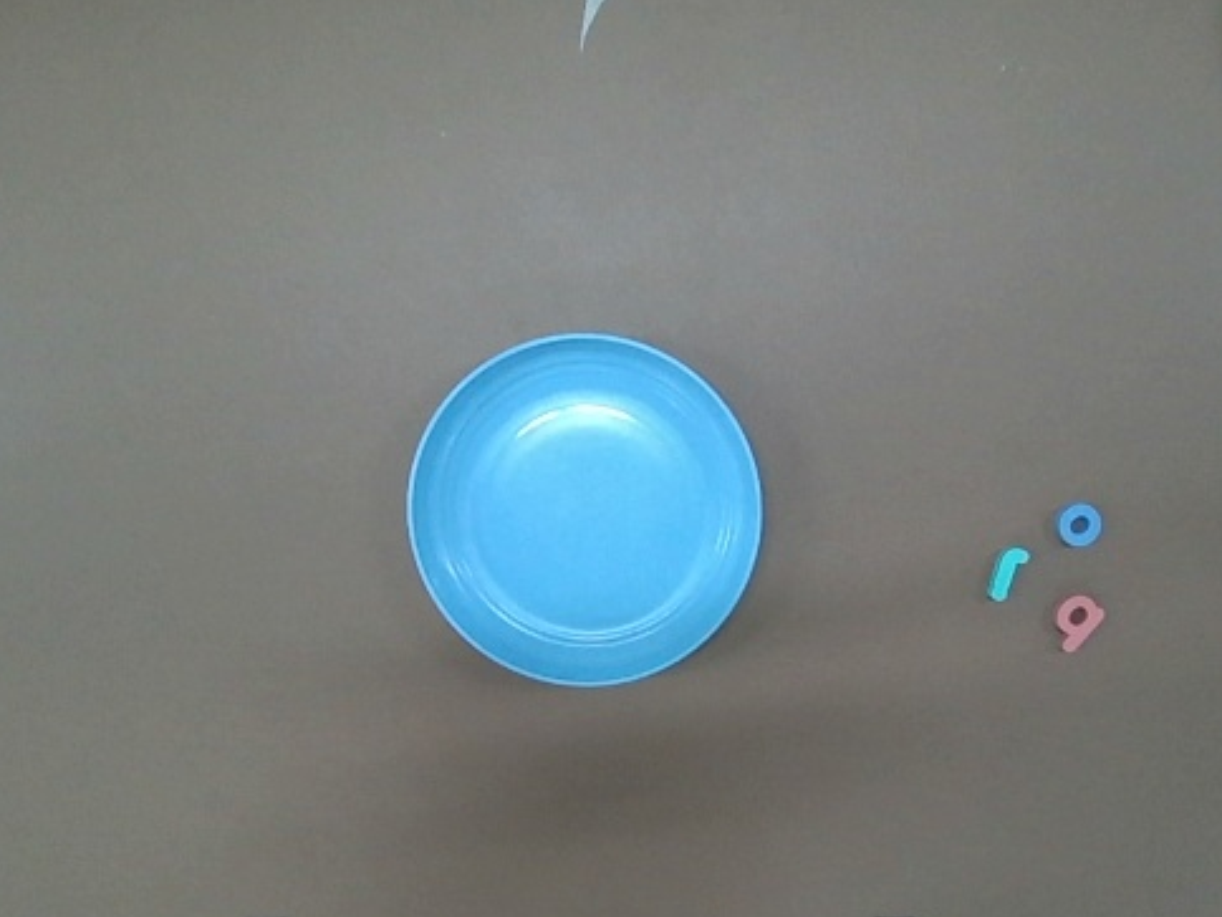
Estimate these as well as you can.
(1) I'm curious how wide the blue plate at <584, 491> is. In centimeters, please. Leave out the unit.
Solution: 19.5
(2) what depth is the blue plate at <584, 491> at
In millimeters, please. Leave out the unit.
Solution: 563
